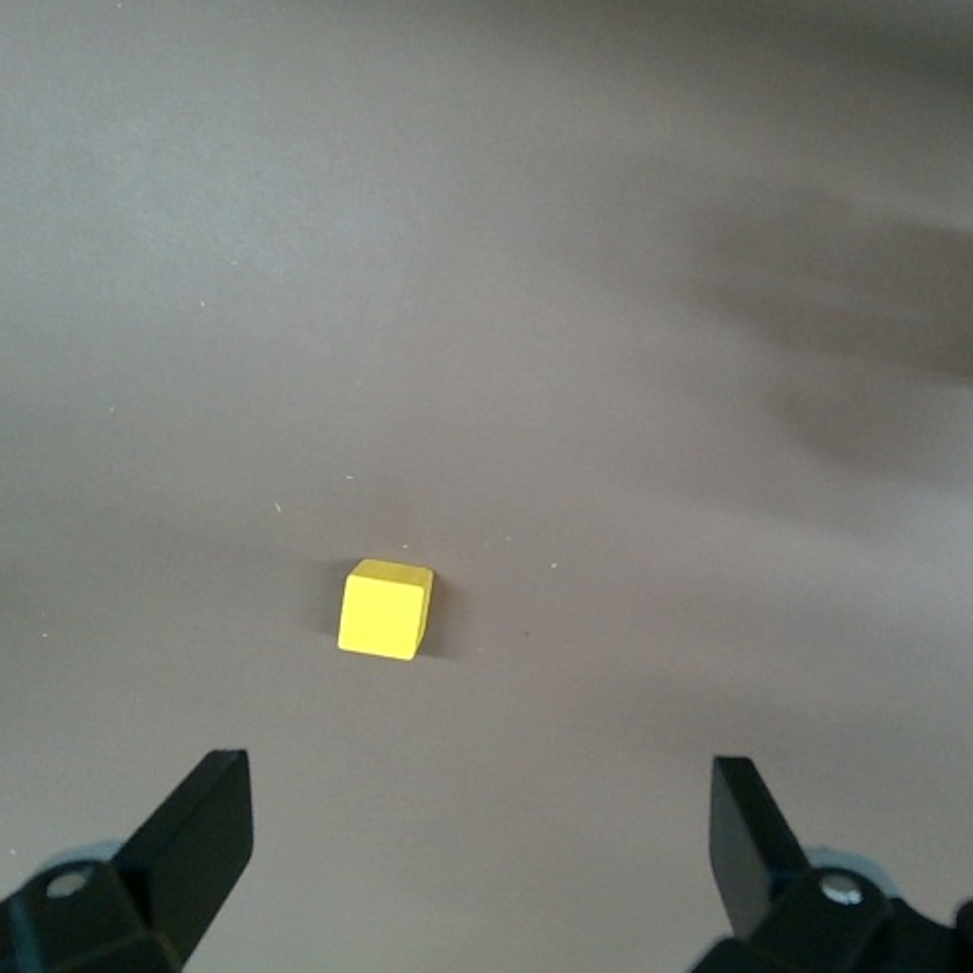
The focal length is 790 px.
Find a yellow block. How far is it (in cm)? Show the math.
Position in the image: (386, 611)
Edges: (341, 601), (429, 616)
Size in pixels = √((429 - 341)² + (616 - 601)²) = 89 px
Actual size ≈ 5.6 cm
Distance = focal length × actual size / size in pixels = 790 × 5.6 / 89 = 49.7 cm
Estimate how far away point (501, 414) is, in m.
0.53
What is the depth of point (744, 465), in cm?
52.9
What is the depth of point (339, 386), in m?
0.52
